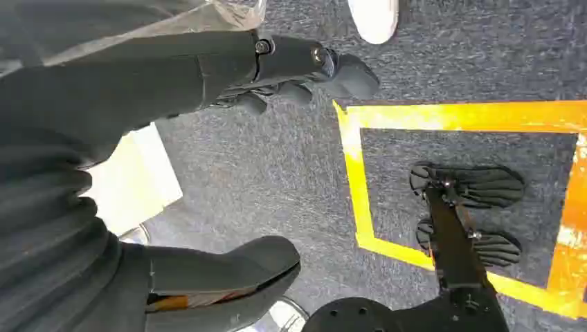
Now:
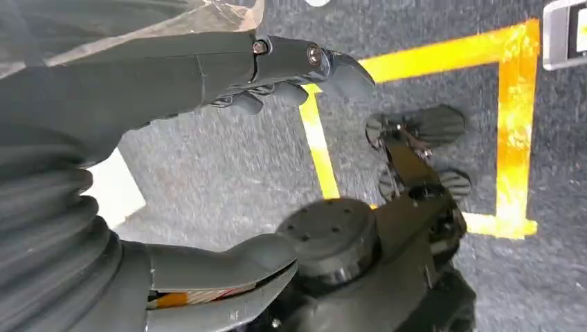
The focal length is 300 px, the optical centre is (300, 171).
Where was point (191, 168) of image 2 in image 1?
[228, 173]
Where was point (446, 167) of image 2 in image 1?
[495, 230]
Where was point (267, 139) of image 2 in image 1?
[305, 162]
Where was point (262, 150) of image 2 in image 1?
[299, 171]
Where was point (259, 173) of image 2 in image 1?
[293, 192]
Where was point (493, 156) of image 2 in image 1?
[553, 229]
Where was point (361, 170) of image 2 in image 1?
[399, 211]
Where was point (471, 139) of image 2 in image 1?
[529, 207]
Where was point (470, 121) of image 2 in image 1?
[531, 188]
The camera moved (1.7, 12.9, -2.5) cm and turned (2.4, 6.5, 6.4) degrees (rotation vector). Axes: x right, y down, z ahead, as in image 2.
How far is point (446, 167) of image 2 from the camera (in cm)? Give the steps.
In image 1: (495, 230)
Lens distortion: small
With the camera's turn undone = (495, 230) rotated by (-2.4, -6.5, -6.4) degrees = (457, 220)
Parallax in y = 220 - 167 = 53 px
Pixels from centre = 220 - 171 = 49 px
Depth = (focal length * move down - pixels from centre * move ahead) / parallax = (300 * 12.9 - 49 * (-2.5)) / 53 = (3870 - (-122.5)) / 53 = 3992.5 / 53 = 75.3 cm
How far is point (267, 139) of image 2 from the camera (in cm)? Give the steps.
In image 1: (305, 162)
Lens distortion: small
With the camera's turn undone = (305, 162) rotated by (-2.4, -6.5, -6.4) degrees = (271, 176)
Parallax in y = 176 - 139 = 37 px
Pixels from centre = 176 - 171 = 5 px
Depth = (focal length * move down - pixels from centre * move ahead) / parallax = (300 * 12.9 - 5 * (-2.5)) / 37 = (3870 - (-12.5)) / 37 = 3882.5 / 37 = 104.9 cm
